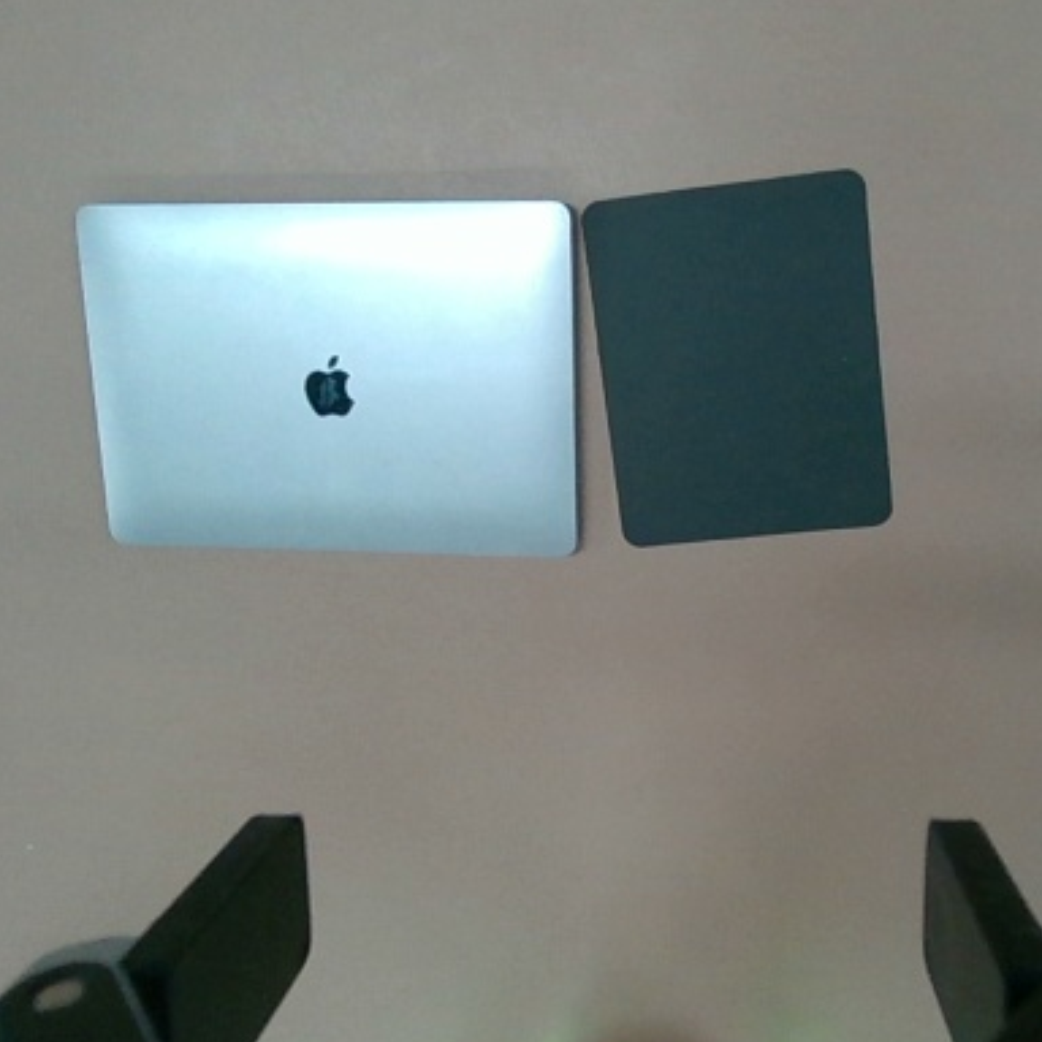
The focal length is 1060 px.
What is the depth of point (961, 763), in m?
0.660
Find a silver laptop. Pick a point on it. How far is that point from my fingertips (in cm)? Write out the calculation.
Where the fingertips would meet: at (615, 873), depth ≈ 16.4 cm
Silver laptop: at (337, 375), depth ≈ 63.6 cm
Ahead = object depth - fingertip depth = 63.6 - 16.4 = 47.2 cm
Right of the fingertips ≈ -19.8 cm
Down from the fingertips ≈ -12.3 cm
Distance = √(ahead² + right² + down²) = √(47.2² + (-19.8)² + (-12.3)²) = 52.6 cm
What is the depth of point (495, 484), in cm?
64.0
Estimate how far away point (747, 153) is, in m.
0.599
